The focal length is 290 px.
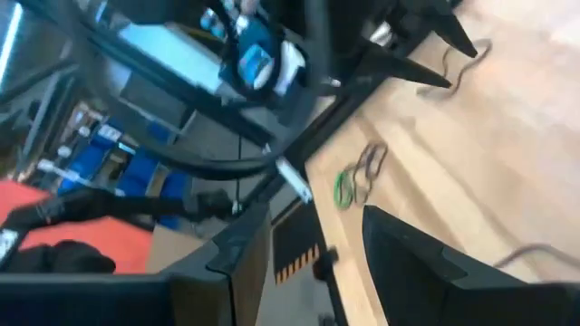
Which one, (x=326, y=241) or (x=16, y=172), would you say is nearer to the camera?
(x=326, y=241)

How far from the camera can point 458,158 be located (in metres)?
0.385

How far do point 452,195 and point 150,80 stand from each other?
0.522 metres

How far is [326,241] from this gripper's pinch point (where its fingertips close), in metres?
0.423

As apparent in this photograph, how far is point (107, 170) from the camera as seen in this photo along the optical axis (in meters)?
3.571

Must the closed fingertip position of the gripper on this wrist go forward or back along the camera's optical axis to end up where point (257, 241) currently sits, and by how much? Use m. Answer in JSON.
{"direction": "back", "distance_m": 0.029}

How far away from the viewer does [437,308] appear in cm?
6.2

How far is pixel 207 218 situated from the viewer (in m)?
0.753

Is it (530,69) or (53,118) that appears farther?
(53,118)

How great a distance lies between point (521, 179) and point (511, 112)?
0.093m

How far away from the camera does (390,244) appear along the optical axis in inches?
3.24

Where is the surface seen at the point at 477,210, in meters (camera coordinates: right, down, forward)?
(0.214, 0.053, 0.335)

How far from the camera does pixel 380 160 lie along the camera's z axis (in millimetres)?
500

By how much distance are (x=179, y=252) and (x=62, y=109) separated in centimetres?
252.5

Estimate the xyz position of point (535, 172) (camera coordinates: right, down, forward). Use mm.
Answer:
(257, 8, 306)

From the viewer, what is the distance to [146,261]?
6.840ft

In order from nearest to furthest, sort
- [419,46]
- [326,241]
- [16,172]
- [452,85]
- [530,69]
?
[530,69], [452,85], [326,241], [419,46], [16,172]

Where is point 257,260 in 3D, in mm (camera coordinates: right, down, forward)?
(-9, 27, 81)

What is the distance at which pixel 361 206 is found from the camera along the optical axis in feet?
1.595

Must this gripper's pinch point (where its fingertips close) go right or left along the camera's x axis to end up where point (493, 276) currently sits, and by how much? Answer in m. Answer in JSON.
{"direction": "right", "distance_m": 0.031}

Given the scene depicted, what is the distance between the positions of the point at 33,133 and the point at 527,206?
4.433 metres

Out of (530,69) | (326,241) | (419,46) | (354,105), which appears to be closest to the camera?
(530,69)

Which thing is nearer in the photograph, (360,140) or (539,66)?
(539,66)

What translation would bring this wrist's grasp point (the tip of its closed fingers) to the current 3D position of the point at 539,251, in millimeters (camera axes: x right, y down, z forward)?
(223, 63, 164)

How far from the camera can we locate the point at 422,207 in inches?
15.48

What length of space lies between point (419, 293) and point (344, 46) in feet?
0.518

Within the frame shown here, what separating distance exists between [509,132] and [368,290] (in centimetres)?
26.6
